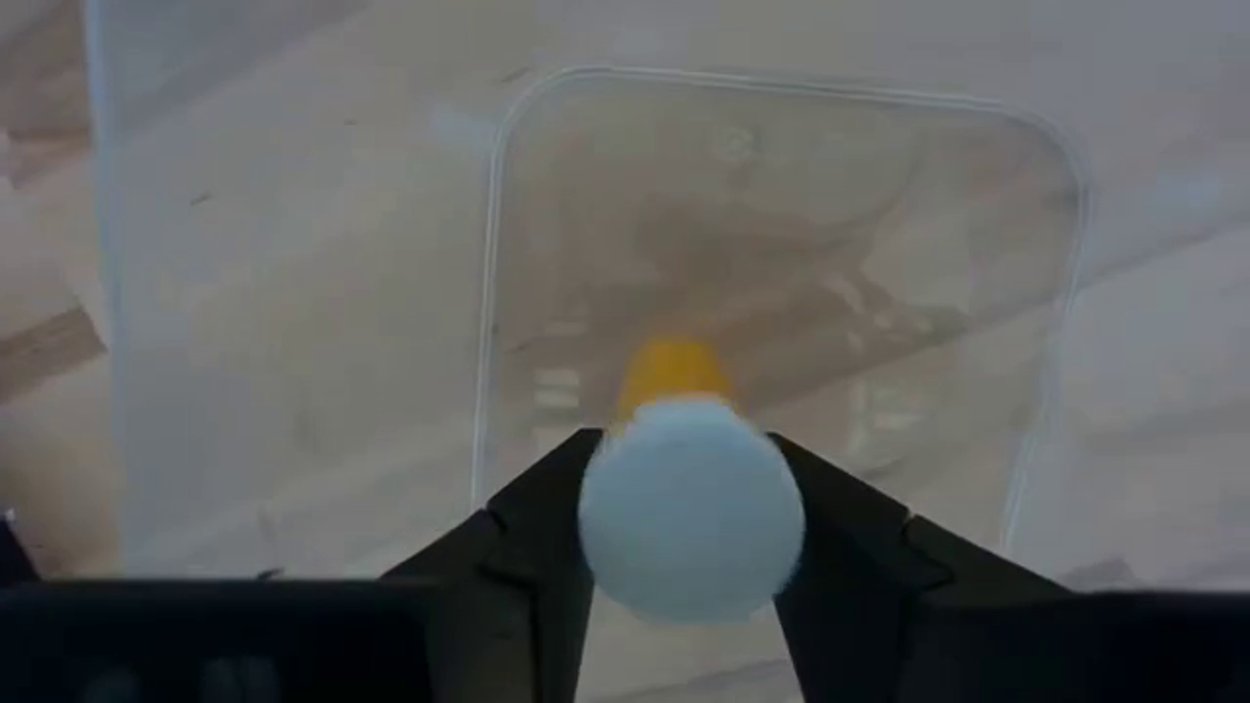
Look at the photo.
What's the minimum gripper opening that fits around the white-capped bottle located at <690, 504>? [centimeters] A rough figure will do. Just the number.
3
